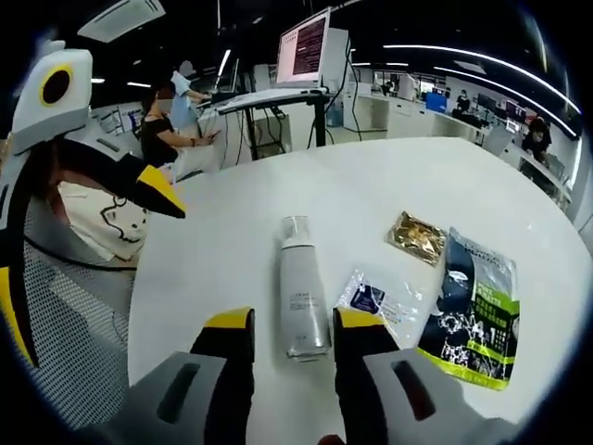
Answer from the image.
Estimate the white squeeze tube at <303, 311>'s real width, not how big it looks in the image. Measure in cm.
Roughly 2.8 centimetres.
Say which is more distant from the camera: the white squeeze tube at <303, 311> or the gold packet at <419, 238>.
The gold packet lies farther out.
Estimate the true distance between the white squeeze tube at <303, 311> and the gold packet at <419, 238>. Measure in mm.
152 millimetres
